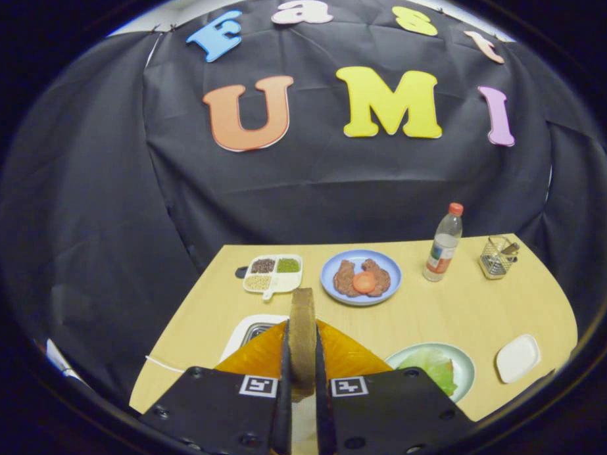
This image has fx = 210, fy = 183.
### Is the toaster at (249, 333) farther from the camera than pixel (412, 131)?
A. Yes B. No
B. No

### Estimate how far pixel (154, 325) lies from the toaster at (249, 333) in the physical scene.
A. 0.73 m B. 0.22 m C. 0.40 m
A. 0.73 m

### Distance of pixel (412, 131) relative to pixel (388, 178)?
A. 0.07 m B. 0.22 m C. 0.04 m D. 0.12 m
B. 0.22 m

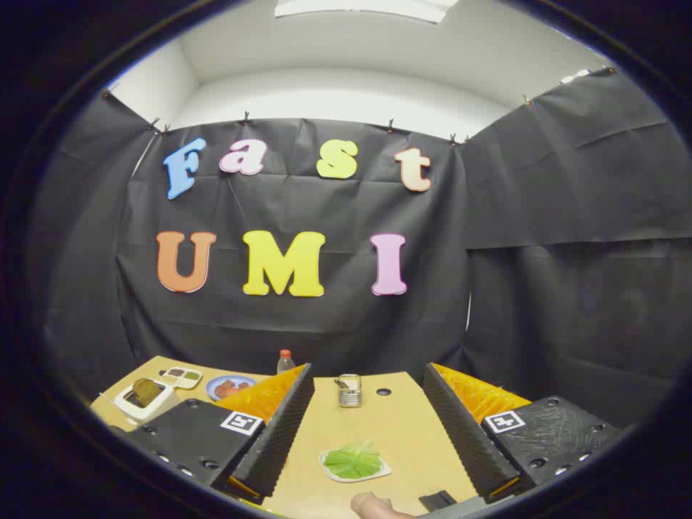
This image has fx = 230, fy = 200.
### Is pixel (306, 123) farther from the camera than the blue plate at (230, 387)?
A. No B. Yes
B. Yes

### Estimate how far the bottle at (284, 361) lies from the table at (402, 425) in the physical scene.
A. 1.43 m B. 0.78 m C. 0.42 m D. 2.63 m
C. 0.42 m

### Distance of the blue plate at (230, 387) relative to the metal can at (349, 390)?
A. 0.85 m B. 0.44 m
B. 0.44 m

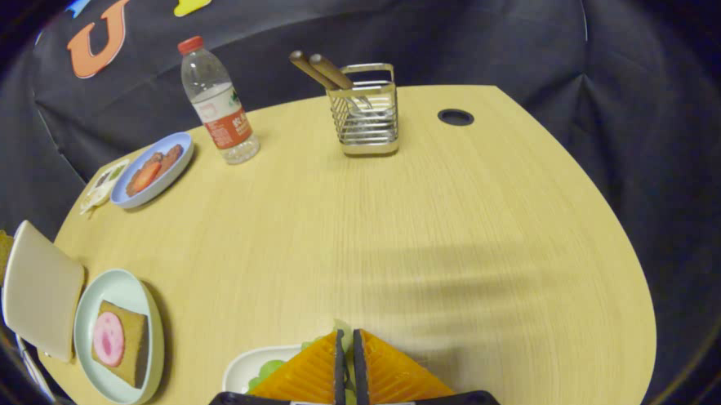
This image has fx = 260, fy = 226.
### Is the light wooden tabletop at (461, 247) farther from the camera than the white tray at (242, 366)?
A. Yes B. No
A. Yes

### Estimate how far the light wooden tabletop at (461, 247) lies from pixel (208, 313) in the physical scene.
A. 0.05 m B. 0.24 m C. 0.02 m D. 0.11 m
B. 0.24 m

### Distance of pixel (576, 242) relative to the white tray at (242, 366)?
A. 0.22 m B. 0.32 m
B. 0.32 m

